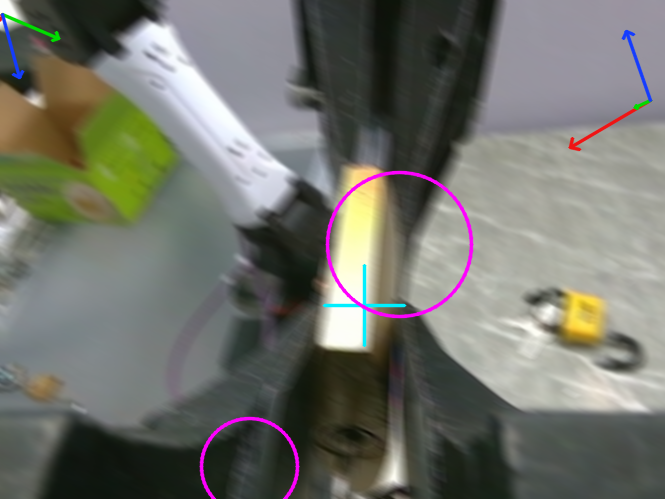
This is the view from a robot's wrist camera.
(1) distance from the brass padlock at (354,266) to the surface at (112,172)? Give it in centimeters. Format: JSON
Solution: {"answer_cm": 76}
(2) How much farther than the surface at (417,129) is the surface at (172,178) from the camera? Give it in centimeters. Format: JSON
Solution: {"answer_cm": 72}
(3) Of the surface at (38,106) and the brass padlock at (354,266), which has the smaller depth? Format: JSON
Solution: {"answer": "brass padlock at (354,266)"}
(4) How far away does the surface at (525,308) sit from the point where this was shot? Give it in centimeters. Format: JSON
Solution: {"answer_cm": 57}
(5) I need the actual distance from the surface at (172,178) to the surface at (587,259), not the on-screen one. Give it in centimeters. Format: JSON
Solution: {"answer_cm": 63}
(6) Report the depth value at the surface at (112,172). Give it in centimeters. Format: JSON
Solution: {"answer_cm": 79}
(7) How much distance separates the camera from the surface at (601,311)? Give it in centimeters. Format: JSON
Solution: {"answer_cm": 51}
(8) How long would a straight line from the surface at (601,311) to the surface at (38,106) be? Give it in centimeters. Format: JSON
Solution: {"answer_cm": 88}
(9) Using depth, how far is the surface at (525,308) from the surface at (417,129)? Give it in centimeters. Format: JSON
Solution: {"answer_cm": 45}
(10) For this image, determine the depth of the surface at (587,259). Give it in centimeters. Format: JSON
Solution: {"answer_cm": 58}
